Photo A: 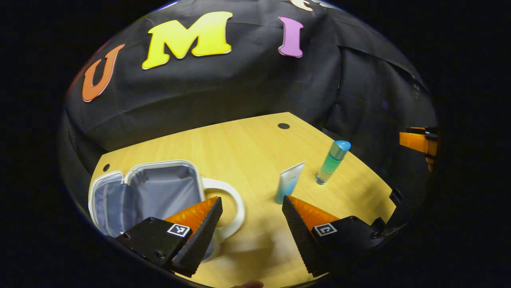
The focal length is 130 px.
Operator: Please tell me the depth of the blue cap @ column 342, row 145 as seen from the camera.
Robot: 7.9 inches
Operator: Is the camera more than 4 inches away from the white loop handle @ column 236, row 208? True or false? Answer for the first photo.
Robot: true
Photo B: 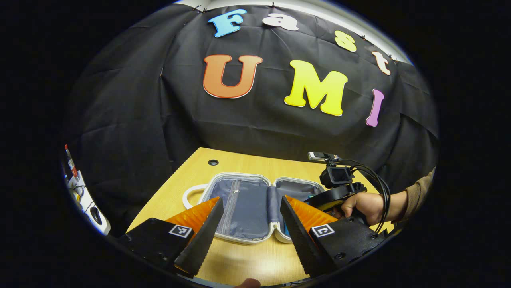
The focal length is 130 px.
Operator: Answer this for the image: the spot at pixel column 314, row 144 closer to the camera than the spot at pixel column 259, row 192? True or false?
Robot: false
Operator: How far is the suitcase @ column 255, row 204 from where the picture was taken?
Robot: 13.4 inches
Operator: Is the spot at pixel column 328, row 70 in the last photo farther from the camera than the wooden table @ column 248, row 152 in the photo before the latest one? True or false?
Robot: true
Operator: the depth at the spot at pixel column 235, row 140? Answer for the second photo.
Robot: 26.6 inches
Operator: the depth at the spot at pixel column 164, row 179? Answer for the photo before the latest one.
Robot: 9.9 inches
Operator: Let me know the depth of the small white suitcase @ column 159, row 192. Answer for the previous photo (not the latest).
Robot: 8.7 inches
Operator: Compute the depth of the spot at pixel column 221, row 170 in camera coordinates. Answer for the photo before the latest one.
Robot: 12.6 inches
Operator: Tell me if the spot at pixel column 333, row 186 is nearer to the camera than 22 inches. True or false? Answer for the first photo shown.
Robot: true
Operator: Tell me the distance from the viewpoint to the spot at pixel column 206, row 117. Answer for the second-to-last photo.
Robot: 18.8 inches
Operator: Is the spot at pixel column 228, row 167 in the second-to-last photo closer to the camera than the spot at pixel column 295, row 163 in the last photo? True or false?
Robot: true
